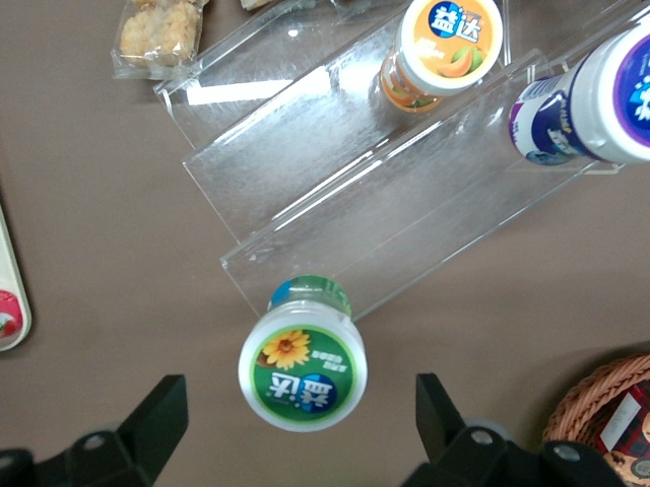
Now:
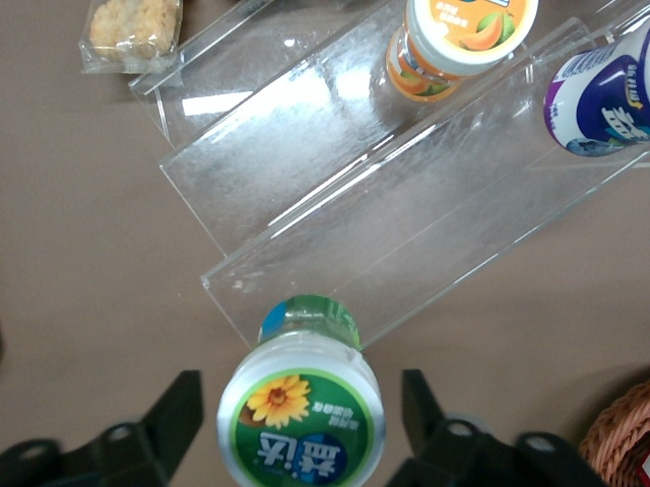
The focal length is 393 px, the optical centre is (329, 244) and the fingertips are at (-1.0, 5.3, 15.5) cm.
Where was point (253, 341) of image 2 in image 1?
[263, 312]
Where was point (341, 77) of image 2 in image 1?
[342, 89]
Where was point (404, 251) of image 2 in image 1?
[390, 240]
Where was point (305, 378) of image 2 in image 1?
[306, 332]
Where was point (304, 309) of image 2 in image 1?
[306, 285]
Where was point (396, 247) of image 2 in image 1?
[383, 237]
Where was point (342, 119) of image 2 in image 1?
[342, 125]
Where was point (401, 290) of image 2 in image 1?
[387, 273]
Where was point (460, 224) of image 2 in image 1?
[438, 219]
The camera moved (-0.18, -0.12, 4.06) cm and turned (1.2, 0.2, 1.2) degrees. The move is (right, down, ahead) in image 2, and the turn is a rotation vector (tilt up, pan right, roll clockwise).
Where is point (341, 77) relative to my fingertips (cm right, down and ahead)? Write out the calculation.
Same point in image 1: (342, 89)
Lens distortion: small
With the camera's turn undone = (342, 89) rotated by (-1.2, -0.2, -1.2) degrees = (337, 98)
Shift in y = 98 - 77 = 21 px
Pixels from centre = 98 - 244 = -146 px
Depth = (focal length · move down - pixels from centre · move ahead) / shift = (393 · (-0.12) - (-146) · 4.06) / 21 = (-47.16 - (-592.76)) / 21 = 545.6 / 21 = 26.0 cm
Right of the camera = (x - centre x) · depth / focal length = (341 - 329) · 26.0 / 393 = 0.8 cm
Down from the camera = (y - centre y) · depth / focal length = (77 - 244) · 26.0 / 393 = -11.0 cm
From the fingertips = (right, down, depth) - fingertips = (0.8, -11.0, 26.0) - (-1.0, 5.3, 15.5) = (1.8, -16.3, 10.5) cm
Is that point where the fingertips would close? no
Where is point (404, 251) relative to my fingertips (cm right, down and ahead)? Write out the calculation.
Same point in image 1: (390, 240)
Lens distortion: small, but the point shifts too little to triangulate reliably
Depth by eye ≈ 20.7 cm
Right of the camera = (x - centre x) · depth / focal length = (404 - 329) · 20.7 / 393 = 4.0 cm
Down from the camera = (y - centre y) · depth / focal length = (251 - 244) · 20.7 / 393 = 0.4 cm
From the fingertips = (right, down, depth) - fingertips = (4.0, 0.4, 20.7) - (-1.0, 5.3, 15.5) = (5.0, -4.9, 5.2) cm
Is that point where the fingertips would close? no
